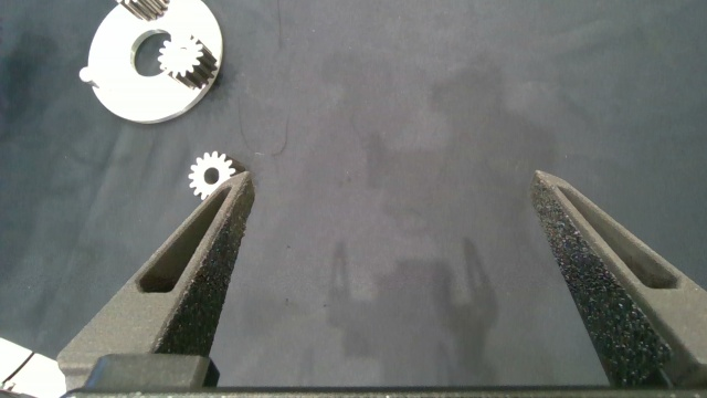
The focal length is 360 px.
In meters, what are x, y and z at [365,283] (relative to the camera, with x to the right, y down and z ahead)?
(0.005, 0.069, 0.294)

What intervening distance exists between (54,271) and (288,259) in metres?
0.231

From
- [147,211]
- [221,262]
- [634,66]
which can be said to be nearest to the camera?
[221,262]

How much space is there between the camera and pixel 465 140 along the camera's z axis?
300 millimetres

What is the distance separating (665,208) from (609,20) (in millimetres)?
161

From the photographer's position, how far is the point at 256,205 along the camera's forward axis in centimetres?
31.8

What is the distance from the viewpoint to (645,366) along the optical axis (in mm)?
73

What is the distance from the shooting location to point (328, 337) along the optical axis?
0.292 meters

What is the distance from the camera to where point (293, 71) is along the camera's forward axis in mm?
332

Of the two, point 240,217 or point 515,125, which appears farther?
point 515,125

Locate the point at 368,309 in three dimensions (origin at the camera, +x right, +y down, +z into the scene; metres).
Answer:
(0.008, 0.089, 0.291)

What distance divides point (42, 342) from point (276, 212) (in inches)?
9.81

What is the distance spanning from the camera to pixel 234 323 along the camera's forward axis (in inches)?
11.99

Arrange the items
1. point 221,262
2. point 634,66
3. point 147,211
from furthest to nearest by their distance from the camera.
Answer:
point 147,211 → point 634,66 → point 221,262

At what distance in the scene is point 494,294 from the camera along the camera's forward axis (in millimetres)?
279

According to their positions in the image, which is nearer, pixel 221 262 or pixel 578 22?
pixel 221 262

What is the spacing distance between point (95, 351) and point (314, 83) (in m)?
0.295

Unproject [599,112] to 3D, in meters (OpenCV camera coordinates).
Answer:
(0.195, -0.071, 0.288)

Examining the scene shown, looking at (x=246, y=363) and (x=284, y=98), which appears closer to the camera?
(x=246, y=363)

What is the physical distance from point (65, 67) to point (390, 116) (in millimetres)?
345

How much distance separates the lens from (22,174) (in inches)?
14.12

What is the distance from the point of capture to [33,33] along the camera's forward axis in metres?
0.384

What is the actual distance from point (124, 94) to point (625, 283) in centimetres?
41.1
